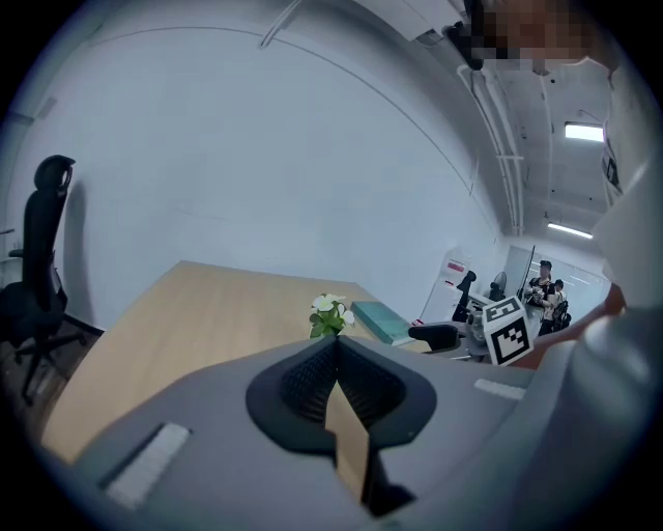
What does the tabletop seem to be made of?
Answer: Light wood or a wood-look laminate
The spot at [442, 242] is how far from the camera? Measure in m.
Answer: 1.521 meters
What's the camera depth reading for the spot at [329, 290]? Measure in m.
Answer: 0.803 meters
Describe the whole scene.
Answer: A gripper is held over a table in a white-walled office, with white flowers with green leaves and a teal object on the tabletop. A black office chair stands to the left, and a cube with black-and-white markers is on the right. A person is close by at the right edge, and more people are in the background.
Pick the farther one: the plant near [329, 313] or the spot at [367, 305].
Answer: the spot at [367, 305]
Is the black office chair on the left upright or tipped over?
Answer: The black office chair is standing upright.
